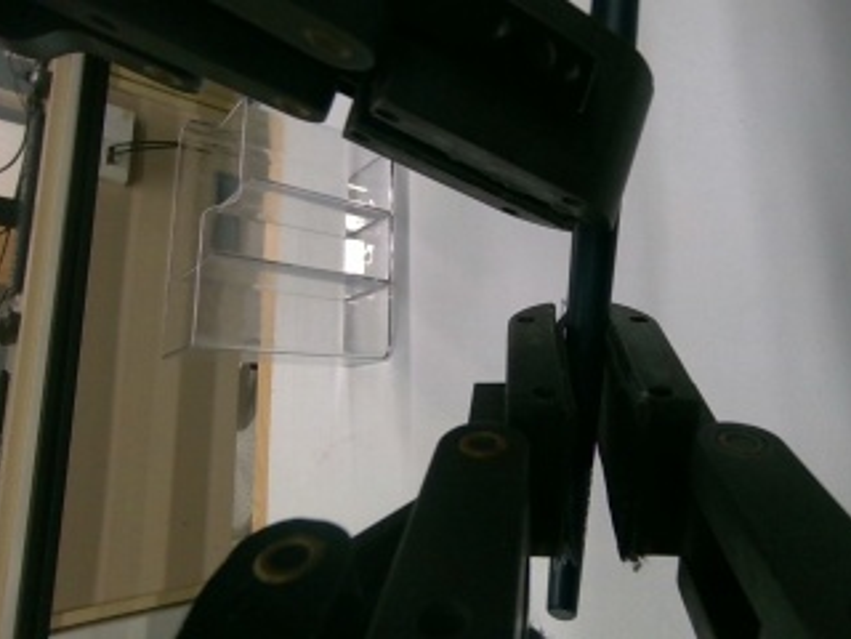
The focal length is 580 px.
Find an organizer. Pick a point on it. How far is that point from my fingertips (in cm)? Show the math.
Where the fingertips would meet: at (568, 352), depth ≈ 11.2 cm
Organizer: at (283, 227), depth ≈ 28.8 cm
Ahead = object depth − fingertip depth = 28.8 − 11.2 = 17.6 cm
Right of the fingertips ≈ -12.6 cm
Down from the fingertips ≈ -5.2 cm
Distance = √(ahead² + right² + down²) = √(17.6² + (-12.6)² + (-5.2)²) = 22.3 cm
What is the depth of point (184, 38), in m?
0.08
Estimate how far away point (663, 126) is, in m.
0.20
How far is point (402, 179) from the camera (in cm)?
33.2
